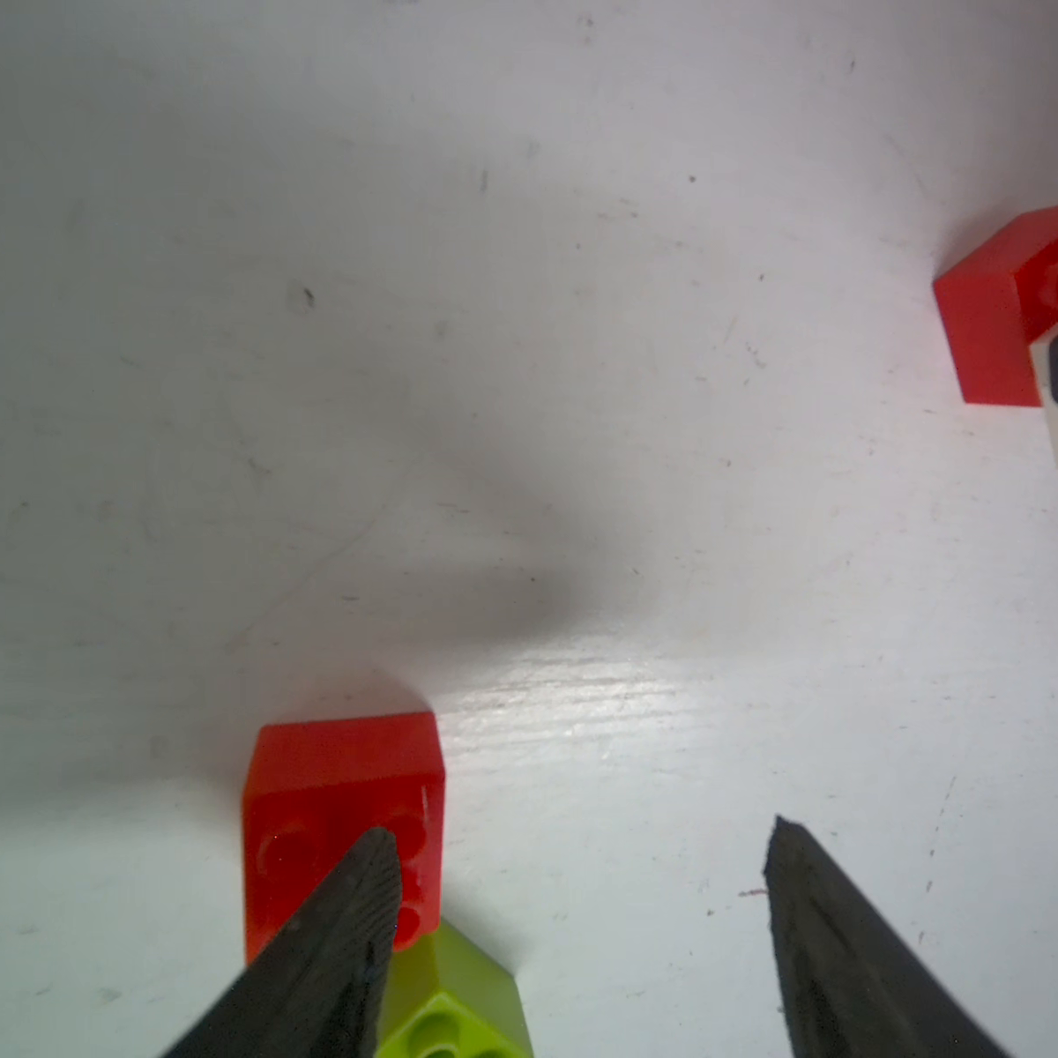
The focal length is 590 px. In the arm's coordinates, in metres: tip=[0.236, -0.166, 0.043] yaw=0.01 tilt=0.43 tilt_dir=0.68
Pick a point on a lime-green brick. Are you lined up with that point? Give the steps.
Lime-green brick: at (455, 998)
Spot straight below the gripper: (533, 736)
Offset right in the image ≈ -0.020 m
Offset up in the image ≈ -0.039 m
Image right, in the arm's axes = (cos(yaw), sin(yaw)) = (cos(0.01), sin(0.01)) = (1.000, 0.010)
Image up, in the arm's axes = (-sin(yaw), cos(yaw)) = (-0.010, 1.000)
Move = offset right * image right + offset up * image up = -0.020 * (1.000, 0.010) + (-0.039) * (-0.010, 1.000) = (-0.020, -0.039) m
Target = tip + move = (0.236, -0.166) + (-0.020, -0.039) = (0.216, -0.205) m
Distance to move = sqrt((-0.020)^2 + (-0.039)^2) = 0.044 m
Lined up (within 0.02 m)? 0.044 >= 0.02, so no
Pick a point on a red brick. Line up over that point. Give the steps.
Red brick: at (1007, 301)
Spot straight below the gripper: (533, 736)
Offset right in the image ≈ 0.100 m
Offset up in the image ≈ 0.085 m
Image right, in the arm's axes = (cos(yaw), sin(yaw)) = (cos(0.01), sin(0.01)) = (1.000, 0.010)
Image up, in the arm's axes = (-sin(yaw), cos(yaw)) = (-0.010, 1.000)
Move = offset right * image right + offset up * image up = 0.100 * (1.000, 0.010) + 0.085 * (-0.010, 1.000) = (0.099, 0.086) m
Target = tip + move = (0.236, -0.166) + (0.099, 0.086) = (0.335, -0.080) m
Distance to move = sqrt(0.099^2 + 0.086^2) = 0.131 m
Lined up already (within 0.02 m)? 0.131 >= 0.02, so no
